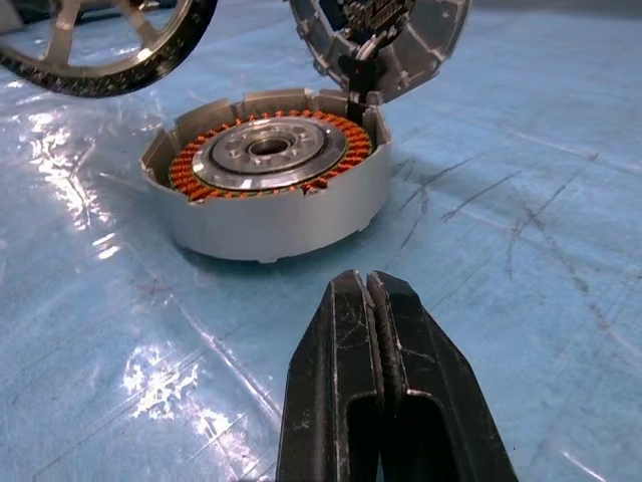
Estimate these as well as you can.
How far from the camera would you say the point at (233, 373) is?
113 mm.

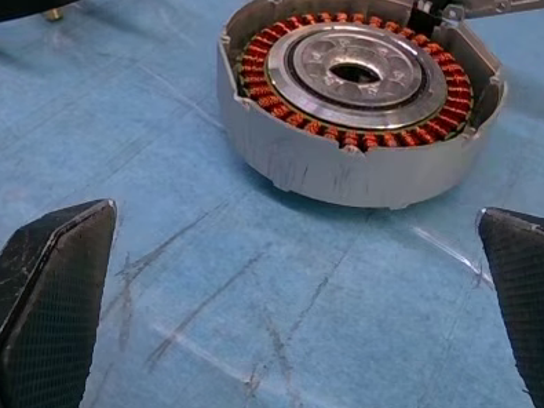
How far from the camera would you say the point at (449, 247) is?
171 mm.

